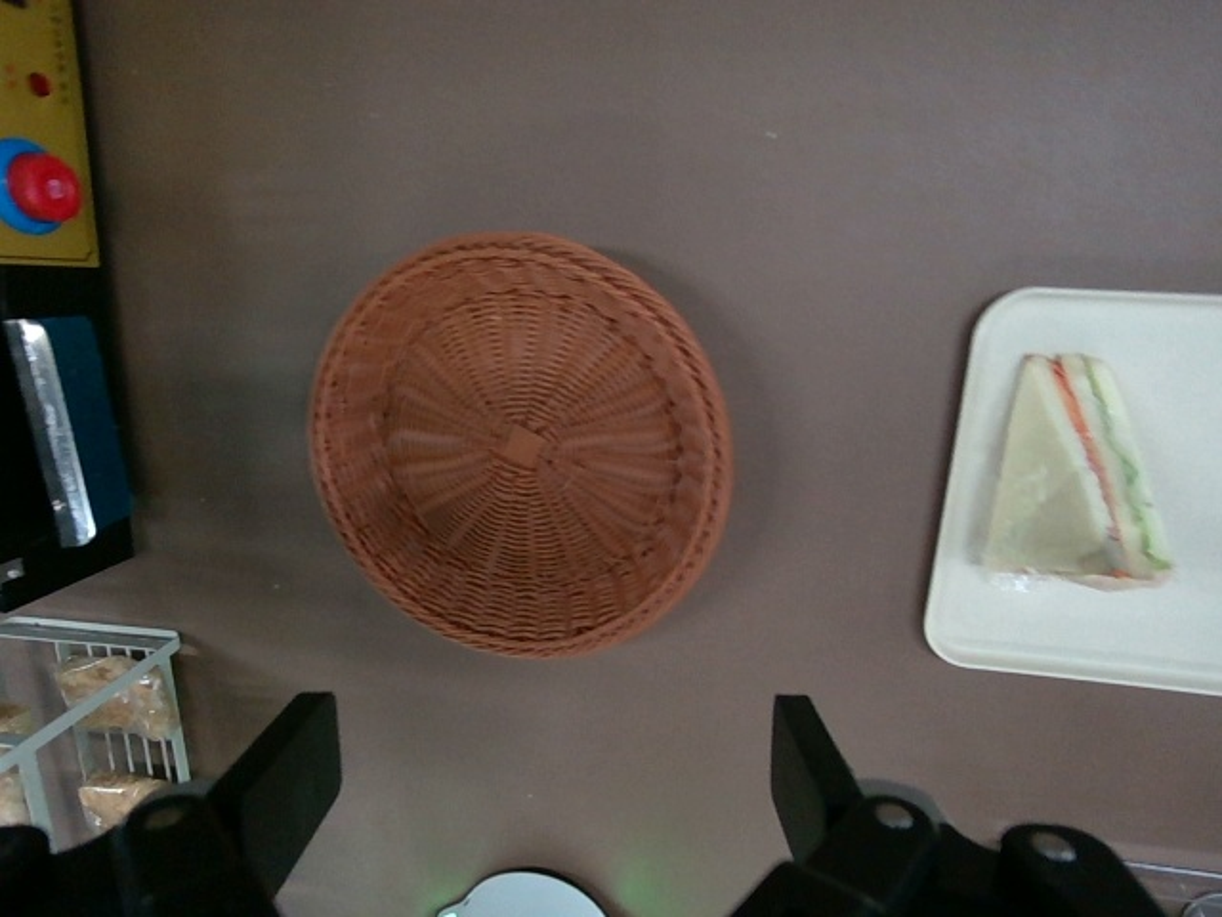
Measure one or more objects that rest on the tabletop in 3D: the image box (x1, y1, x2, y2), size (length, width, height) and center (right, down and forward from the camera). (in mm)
brown wicker basket: [311, 233, 731, 657], [282, 281, 58], [-64, -6, 520] mm

